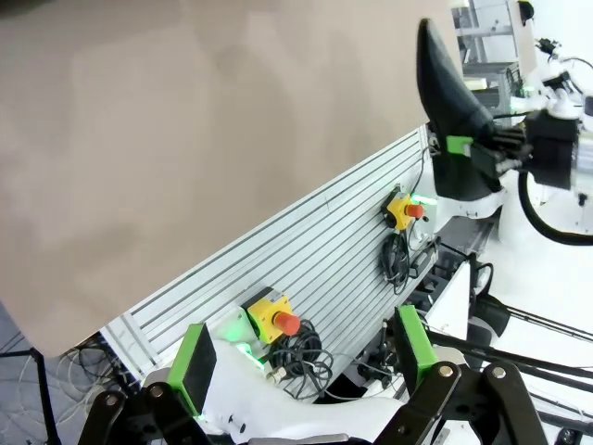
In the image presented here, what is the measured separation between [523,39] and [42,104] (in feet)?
9.183

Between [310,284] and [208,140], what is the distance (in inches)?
18.31

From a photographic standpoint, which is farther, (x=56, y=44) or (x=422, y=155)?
(x=422, y=155)

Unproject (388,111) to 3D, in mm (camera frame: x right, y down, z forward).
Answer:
(181, -233, 634)

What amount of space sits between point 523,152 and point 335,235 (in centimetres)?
51.6

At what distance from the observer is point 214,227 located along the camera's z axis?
409mm

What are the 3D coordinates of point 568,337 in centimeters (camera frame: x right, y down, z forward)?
(239.1, 97.2, 217.0)

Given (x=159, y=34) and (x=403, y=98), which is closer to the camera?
(x=159, y=34)

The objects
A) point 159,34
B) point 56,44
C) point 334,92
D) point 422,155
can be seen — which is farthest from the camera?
point 422,155

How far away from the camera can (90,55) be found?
262 mm

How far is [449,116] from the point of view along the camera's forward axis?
399 millimetres

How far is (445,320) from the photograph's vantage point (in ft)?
3.795

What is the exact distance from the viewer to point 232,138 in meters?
0.404

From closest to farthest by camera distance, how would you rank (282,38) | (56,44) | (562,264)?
1. (56,44)
2. (282,38)
3. (562,264)

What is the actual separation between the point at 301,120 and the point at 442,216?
26.22 inches

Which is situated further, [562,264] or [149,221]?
[562,264]

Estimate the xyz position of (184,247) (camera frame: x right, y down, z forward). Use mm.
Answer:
(-134, 23, 384)

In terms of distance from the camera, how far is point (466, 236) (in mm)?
3491

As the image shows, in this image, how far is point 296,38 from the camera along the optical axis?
442 mm

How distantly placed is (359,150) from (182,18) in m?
0.373

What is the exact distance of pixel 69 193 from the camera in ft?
0.915

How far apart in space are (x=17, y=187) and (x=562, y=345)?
3.398 m

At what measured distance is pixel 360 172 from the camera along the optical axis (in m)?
0.823
